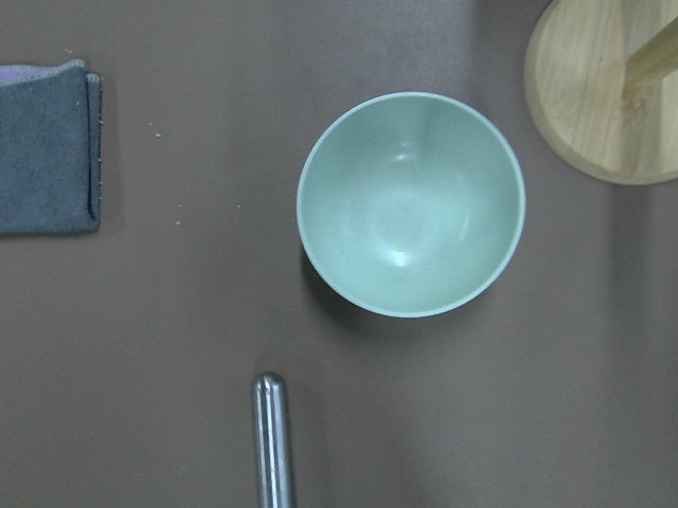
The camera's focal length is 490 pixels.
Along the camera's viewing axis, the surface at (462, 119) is 304 millimeters out.
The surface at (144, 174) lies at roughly 375 millimeters from the camera.
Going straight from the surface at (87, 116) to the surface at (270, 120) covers 143 millimeters.
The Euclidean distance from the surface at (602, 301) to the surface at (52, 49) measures 457 millimeters.
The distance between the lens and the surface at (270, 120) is 369 millimeters.
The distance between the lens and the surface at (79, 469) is 371 millimeters.
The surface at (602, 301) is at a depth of 344 millimeters.
